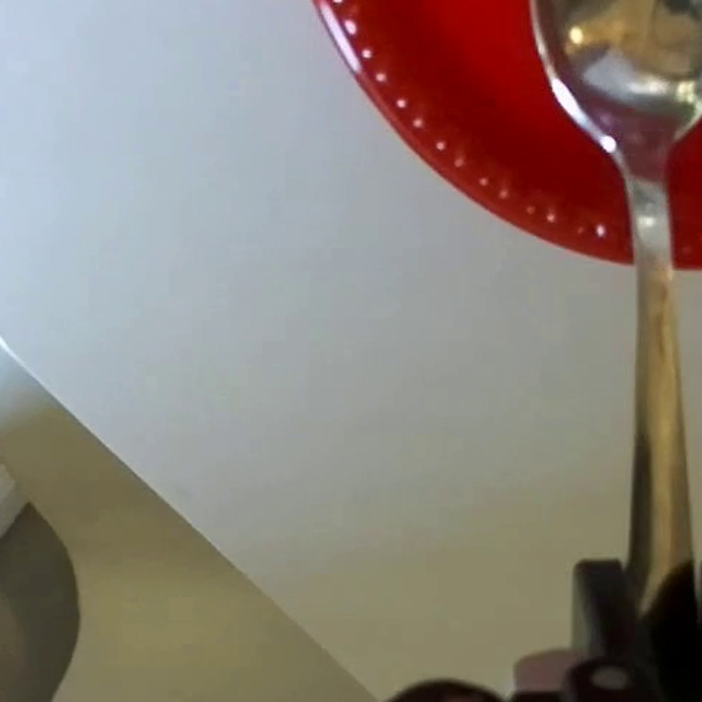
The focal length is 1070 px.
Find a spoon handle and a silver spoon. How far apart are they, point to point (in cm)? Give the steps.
Spoon handle: pixel (663, 490), depth ≈ 15.9 cm
Silver spoon: pixel (637, 24), depth ≈ 17.0 cm
Offset in the image plane ≈ 7.4 cm
Depth offset = 17.0 - 15.9 = 1.1 cm
Straight-line distance = √(offset in the image plane² + depth offset²) = √(7.4² + 1.1²) = 7.5 cm
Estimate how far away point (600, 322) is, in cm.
28.0
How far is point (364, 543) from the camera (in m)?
0.355
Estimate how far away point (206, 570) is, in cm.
75.3
